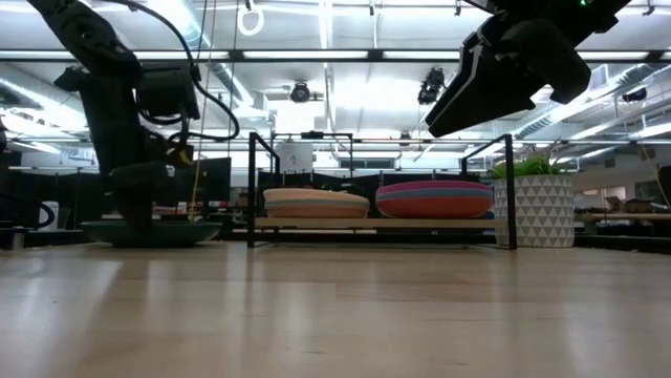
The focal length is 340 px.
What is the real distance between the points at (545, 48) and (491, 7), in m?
0.101
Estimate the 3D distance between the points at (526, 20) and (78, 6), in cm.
48.2
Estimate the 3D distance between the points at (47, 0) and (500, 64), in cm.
50.8
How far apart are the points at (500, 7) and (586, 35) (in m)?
0.065
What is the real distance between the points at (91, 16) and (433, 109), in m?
0.416
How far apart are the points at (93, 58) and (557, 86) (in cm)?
47.9
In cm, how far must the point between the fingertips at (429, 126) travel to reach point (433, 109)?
2.4
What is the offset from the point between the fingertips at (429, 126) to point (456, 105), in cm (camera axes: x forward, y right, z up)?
-4.3, 1.0, 0.9
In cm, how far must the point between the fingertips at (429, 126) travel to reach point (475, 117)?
5.1
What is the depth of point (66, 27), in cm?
40.1
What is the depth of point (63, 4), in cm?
41.1
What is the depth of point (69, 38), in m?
0.401
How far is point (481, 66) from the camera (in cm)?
25.2
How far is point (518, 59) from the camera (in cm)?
20.3
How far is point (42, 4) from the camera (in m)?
0.406
